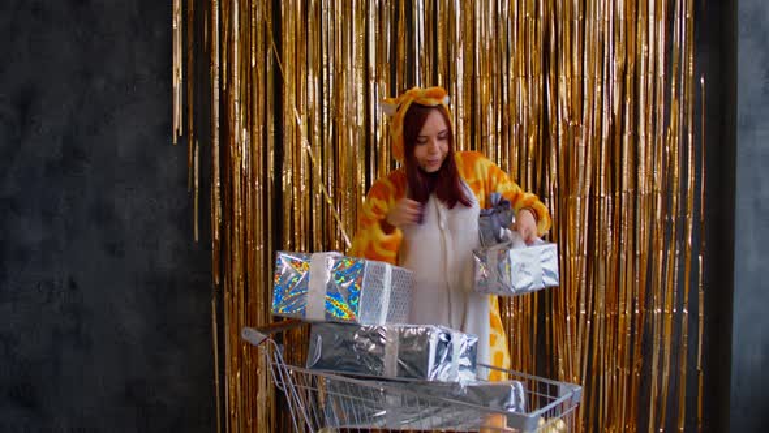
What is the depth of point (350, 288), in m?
1.47
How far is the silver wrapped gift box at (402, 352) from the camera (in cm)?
138.0
